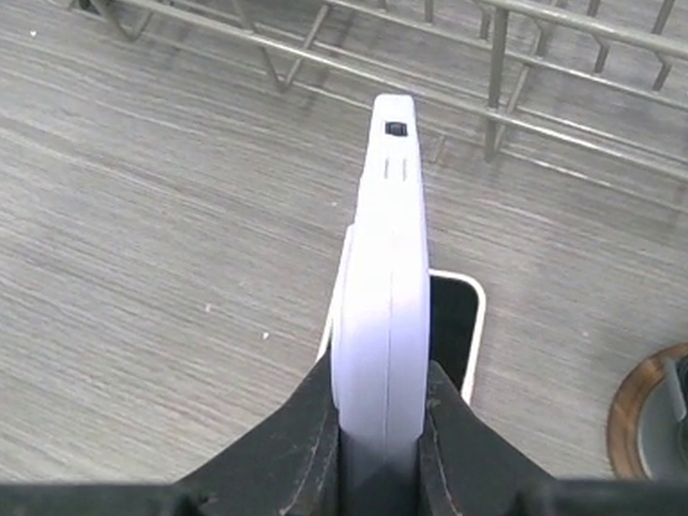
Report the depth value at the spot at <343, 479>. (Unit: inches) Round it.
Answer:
approximately 4 inches
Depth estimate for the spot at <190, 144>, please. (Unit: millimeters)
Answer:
approximately 399 millimeters
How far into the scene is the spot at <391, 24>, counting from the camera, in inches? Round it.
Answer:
approximately 16 inches
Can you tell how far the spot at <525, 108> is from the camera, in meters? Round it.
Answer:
approximately 0.37 meters
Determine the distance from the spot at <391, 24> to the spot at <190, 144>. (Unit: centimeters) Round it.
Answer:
approximately 13 centimeters
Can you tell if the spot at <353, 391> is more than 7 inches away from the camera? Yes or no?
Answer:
no
